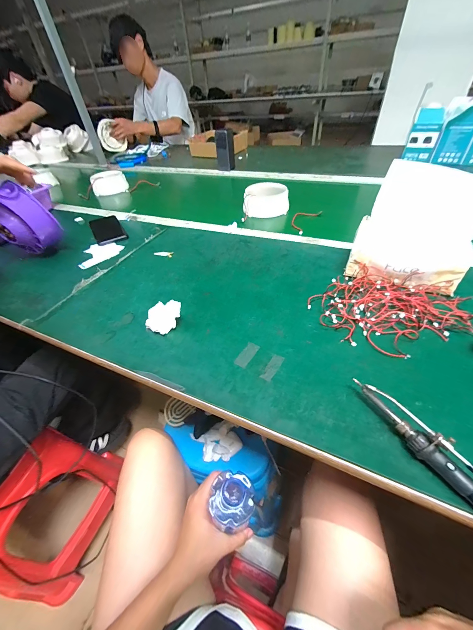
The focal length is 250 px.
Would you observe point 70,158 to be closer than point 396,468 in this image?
No

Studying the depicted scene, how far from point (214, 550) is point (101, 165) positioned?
57.65 inches

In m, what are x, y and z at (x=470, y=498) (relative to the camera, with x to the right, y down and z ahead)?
(0.195, 0.153, 0.205)

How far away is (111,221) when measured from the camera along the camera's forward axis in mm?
694

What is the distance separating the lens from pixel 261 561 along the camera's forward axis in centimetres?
74.5

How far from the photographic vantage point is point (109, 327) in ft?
1.300

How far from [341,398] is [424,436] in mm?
78

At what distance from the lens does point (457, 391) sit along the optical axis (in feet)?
0.929

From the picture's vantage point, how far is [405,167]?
0.365 metres

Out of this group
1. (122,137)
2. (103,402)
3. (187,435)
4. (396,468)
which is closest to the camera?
(396,468)

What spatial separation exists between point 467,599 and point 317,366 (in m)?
0.945

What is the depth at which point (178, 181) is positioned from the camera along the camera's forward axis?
1.564m

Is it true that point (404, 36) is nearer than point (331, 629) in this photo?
No

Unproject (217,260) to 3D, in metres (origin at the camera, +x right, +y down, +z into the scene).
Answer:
(-0.039, -0.114, 0.519)

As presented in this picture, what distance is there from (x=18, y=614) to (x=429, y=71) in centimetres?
360.4

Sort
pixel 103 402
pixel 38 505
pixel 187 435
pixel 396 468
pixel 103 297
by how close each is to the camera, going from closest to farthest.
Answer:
pixel 396 468 < pixel 103 297 < pixel 187 435 < pixel 103 402 < pixel 38 505

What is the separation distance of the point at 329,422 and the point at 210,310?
9.28 inches

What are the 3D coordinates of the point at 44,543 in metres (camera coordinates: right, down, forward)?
(-0.630, 0.750, 0.809)

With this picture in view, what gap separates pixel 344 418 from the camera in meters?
0.263

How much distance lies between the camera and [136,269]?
20.44 inches

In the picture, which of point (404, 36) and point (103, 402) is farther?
point (404, 36)

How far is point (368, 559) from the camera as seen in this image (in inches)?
12.13

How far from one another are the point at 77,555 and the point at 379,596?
0.812 metres
